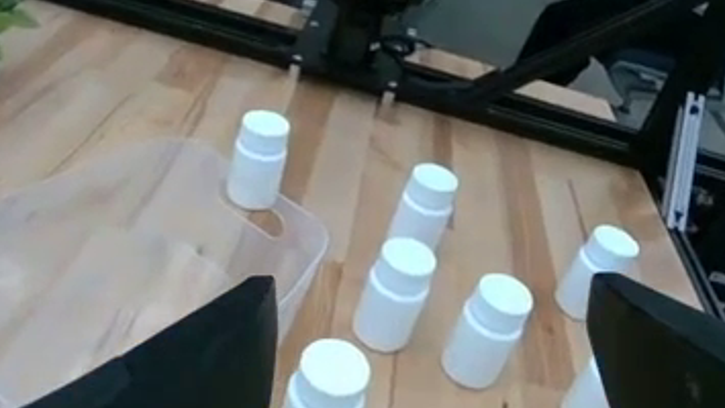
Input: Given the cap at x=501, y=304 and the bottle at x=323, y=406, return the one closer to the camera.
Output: The bottle.
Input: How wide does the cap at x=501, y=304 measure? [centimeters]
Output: 3.3 cm.
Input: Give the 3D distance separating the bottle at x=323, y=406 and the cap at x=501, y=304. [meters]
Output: 0.134 m.
